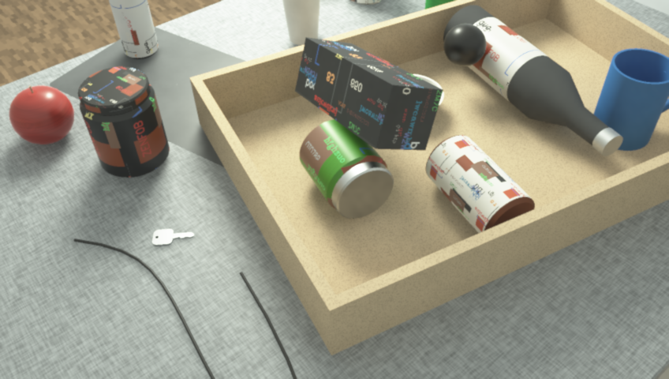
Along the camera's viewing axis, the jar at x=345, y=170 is 68.6 centimetres out.
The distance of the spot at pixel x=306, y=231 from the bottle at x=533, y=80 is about 35.0 centimetres.
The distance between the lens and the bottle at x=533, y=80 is 80.4 centimetres.
